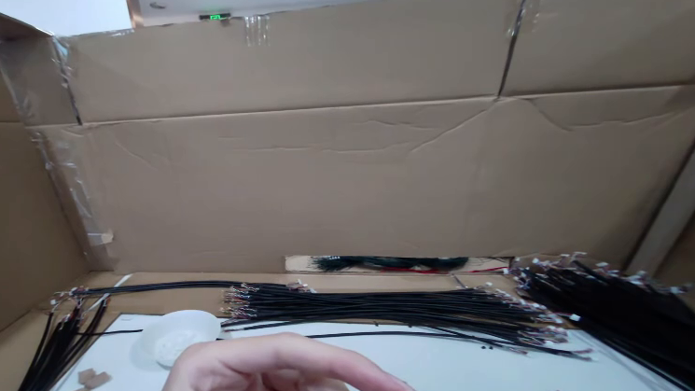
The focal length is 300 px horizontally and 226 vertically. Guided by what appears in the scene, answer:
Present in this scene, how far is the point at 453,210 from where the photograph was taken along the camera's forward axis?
661 millimetres

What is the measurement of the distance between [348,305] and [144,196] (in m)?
0.492

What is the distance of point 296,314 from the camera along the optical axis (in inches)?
19.77

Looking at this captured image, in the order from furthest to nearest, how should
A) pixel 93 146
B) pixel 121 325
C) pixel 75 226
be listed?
pixel 75 226, pixel 93 146, pixel 121 325

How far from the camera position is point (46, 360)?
30.5 cm

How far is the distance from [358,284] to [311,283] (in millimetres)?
97

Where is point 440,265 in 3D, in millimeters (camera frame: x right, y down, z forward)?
(204, 220, 765)

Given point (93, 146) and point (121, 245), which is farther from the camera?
point (121, 245)

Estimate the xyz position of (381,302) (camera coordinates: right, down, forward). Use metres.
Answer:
(0.059, 0.256, 0.553)

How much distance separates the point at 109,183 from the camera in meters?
0.515

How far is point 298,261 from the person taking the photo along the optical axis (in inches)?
28.05

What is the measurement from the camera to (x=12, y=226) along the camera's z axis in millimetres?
398

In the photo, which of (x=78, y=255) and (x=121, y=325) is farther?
(x=78, y=255)

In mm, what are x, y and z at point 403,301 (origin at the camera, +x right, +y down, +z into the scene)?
(97, 252, 563)

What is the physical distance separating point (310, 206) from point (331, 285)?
22.4 cm

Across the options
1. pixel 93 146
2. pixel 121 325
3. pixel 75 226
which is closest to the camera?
pixel 121 325

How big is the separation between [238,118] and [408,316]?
1.775 feet

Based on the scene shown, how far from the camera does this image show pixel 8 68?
431 millimetres

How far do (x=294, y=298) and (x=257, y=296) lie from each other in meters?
0.068

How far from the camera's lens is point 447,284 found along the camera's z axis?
667 millimetres

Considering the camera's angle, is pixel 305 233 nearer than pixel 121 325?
No

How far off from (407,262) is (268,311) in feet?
1.260

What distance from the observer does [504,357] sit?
46.6cm
